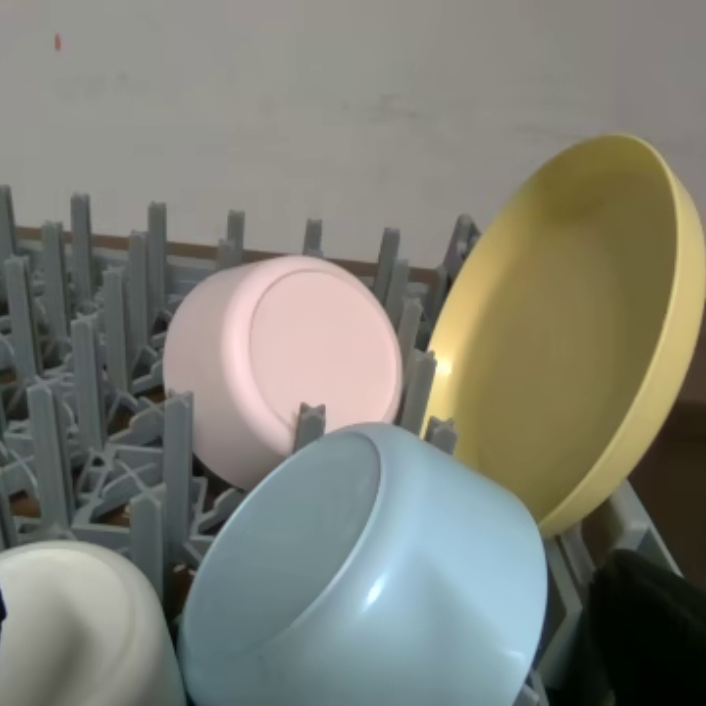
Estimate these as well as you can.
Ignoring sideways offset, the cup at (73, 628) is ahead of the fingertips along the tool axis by 30 millimetres.
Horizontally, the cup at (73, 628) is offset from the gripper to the left.
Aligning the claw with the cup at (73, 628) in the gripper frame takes 49 millimetres to the left and 46 millimetres down.
